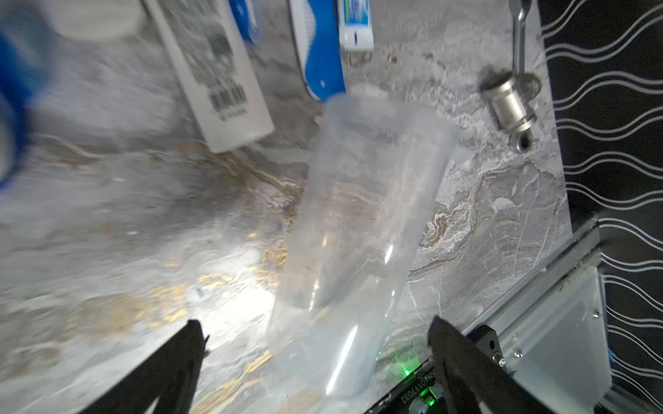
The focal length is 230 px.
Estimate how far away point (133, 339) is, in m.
0.15
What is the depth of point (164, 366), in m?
0.07
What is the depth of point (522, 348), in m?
0.27
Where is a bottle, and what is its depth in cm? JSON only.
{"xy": [197, 25], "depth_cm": 14.0}
